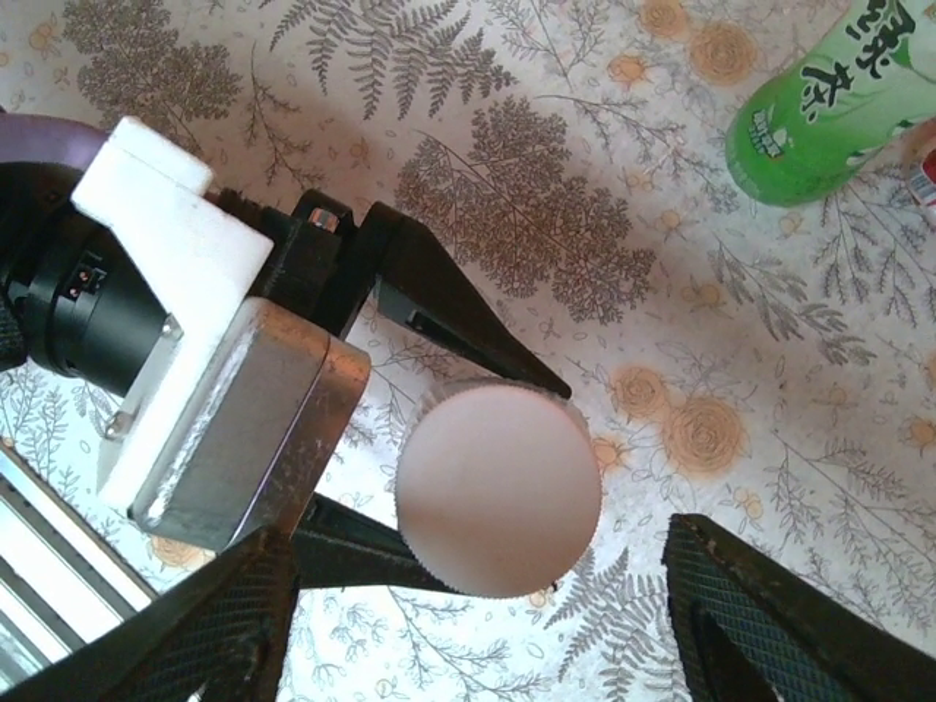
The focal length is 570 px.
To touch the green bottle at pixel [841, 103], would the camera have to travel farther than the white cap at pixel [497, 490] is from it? Yes
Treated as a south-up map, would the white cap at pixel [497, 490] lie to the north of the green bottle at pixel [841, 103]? Yes
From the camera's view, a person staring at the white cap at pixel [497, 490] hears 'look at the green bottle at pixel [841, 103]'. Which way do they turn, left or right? Right
